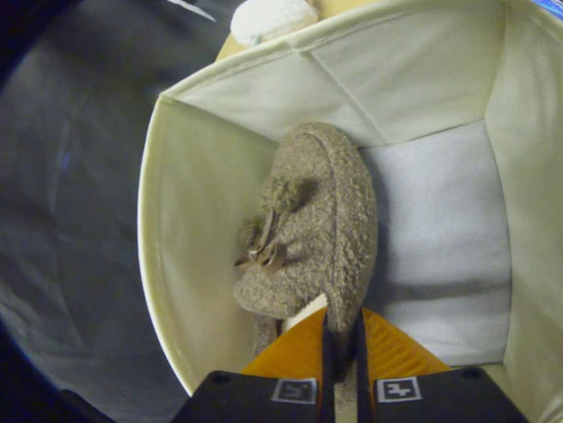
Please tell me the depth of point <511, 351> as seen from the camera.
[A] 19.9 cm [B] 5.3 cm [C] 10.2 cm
C
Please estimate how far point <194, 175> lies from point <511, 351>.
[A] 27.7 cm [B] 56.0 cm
A
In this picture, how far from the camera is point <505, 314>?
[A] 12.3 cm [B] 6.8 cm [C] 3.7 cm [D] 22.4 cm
A
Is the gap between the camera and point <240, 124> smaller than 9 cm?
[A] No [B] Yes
A
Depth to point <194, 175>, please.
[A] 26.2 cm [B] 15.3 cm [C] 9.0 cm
B
